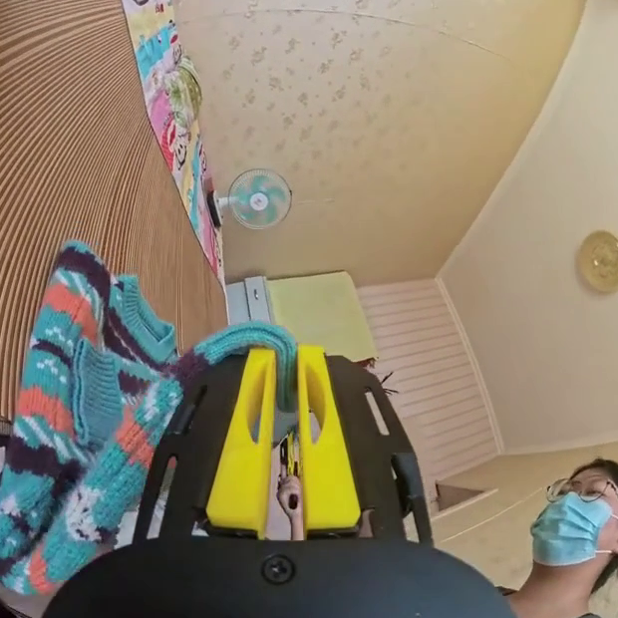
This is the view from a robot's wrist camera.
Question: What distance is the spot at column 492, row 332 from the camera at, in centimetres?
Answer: 292.6 cm

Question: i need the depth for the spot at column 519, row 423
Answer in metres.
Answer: 2.513 m

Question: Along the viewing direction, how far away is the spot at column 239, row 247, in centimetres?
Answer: 267.9 cm

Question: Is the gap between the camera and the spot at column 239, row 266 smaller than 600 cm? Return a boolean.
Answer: True

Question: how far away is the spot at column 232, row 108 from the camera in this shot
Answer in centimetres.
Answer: 154.2 cm

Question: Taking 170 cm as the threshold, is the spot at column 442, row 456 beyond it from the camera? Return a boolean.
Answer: True

